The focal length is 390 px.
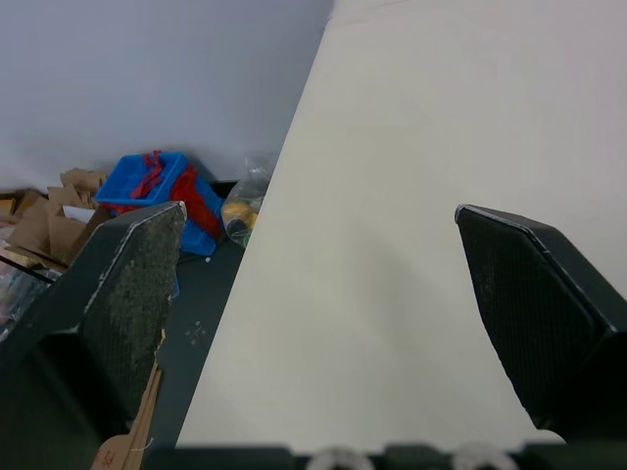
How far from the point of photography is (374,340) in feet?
0.53

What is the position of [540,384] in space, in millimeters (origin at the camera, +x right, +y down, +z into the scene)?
(40, 27, 67)

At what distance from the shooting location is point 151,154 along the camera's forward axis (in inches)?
39.52

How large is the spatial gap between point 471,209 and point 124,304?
8.0 centimetres

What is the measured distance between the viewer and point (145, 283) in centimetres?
7.5

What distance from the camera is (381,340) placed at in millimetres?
160

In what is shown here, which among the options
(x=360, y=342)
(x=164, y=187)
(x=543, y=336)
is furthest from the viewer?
(x=164, y=187)

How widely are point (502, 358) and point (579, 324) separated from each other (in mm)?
24

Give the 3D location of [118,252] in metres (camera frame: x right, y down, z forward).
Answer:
(-0.033, 0.003, 0.066)

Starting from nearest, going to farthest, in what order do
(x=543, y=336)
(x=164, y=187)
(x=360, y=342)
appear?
(x=543, y=336)
(x=360, y=342)
(x=164, y=187)

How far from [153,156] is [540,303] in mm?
1063

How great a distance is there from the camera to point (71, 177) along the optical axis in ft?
3.62

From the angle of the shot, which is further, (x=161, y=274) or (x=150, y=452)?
(x=161, y=274)

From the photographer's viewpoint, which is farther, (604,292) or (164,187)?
(164,187)

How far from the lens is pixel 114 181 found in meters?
1.02

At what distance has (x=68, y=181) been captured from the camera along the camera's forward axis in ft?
3.64

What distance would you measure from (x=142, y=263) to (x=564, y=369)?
0.08 m

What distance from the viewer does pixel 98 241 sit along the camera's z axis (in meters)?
0.07

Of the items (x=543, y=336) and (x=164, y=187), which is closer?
(x=543, y=336)

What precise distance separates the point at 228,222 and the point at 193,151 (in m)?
0.21

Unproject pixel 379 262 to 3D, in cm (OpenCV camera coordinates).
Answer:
(3.3, 1.5, 19.1)

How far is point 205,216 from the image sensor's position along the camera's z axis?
1.07m
